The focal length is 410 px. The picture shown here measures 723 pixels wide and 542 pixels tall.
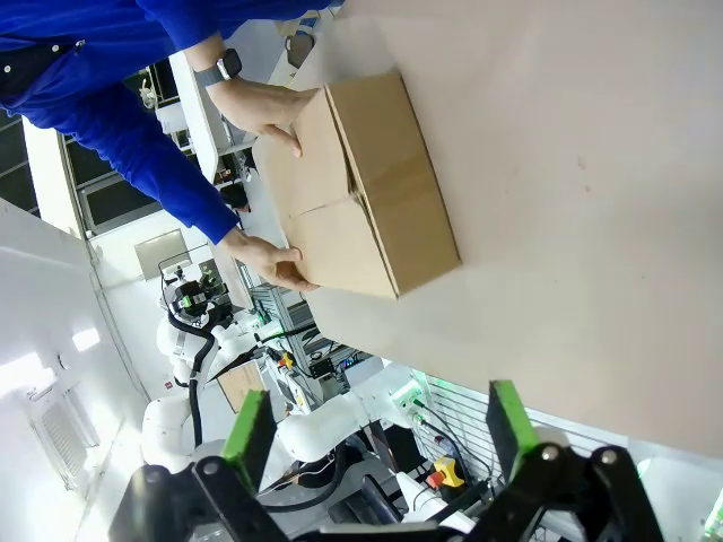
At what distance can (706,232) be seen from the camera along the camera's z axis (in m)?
0.220

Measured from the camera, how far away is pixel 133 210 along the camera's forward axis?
17.789 feet

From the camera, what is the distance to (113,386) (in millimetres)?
4015

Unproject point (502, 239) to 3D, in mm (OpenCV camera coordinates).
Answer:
(152, -43, 426)

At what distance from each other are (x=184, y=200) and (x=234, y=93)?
271mm

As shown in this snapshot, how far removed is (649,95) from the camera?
222 millimetres

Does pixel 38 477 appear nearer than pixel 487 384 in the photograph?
No

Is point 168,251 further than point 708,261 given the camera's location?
Yes

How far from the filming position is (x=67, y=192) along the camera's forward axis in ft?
15.752

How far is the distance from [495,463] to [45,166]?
21.818ft

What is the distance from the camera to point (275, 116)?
0.494 metres

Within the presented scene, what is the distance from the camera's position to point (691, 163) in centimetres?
21.3

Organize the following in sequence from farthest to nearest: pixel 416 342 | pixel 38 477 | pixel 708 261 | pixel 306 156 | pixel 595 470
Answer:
pixel 38 477 > pixel 416 342 > pixel 306 156 > pixel 708 261 > pixel 595 470

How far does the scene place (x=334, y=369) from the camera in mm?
2533

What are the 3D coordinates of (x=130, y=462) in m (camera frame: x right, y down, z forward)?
(-2.357, 1.855, 3.392)

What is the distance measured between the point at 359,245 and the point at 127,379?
17.360 feet

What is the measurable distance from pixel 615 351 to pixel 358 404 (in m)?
0.746

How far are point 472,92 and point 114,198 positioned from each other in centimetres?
633.4

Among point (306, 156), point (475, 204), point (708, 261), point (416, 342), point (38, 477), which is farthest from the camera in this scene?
point (38, 477)

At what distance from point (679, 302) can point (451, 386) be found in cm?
69.4

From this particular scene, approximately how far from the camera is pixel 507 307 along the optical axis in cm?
45.6

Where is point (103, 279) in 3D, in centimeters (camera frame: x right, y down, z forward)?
(-374.9, -0.5, 509.3)
